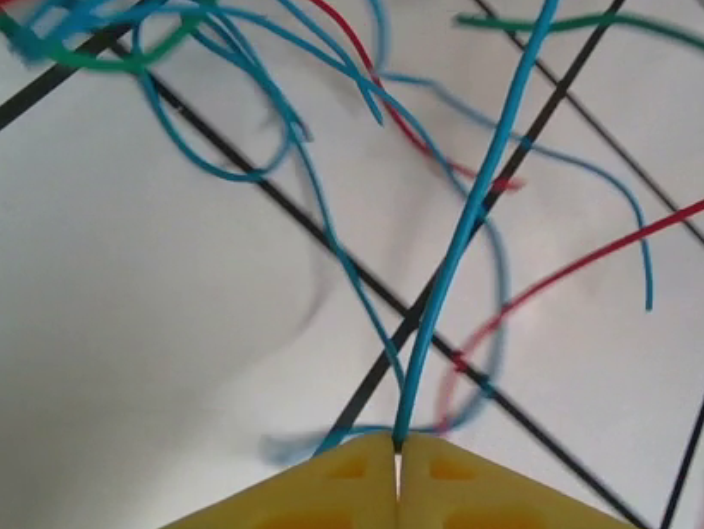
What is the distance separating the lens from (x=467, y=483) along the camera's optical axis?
0.078m

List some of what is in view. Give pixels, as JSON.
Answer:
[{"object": "blue cable", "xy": [481, 184]}]

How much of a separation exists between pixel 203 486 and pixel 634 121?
183 mm

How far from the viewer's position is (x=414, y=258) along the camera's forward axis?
179mm

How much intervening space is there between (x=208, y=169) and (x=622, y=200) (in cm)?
13.6

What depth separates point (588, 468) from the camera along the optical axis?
0.189 meters

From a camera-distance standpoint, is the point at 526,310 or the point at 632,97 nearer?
the point at 526,310

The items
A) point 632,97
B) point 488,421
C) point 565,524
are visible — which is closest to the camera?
point 565,524

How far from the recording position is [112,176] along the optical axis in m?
0.150

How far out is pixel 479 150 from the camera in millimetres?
197

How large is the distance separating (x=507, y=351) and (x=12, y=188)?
126mm

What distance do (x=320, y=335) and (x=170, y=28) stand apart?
8.2cm

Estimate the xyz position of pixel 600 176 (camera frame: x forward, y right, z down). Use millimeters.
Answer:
(217, 81, -29)

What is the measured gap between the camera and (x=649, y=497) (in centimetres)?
19.6

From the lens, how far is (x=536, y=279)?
0.196 metres

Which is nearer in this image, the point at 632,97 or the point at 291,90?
the point at 291,90

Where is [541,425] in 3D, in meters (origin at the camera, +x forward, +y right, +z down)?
(0.185, 0.052, 0.044)

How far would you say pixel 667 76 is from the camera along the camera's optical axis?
9.65 inches
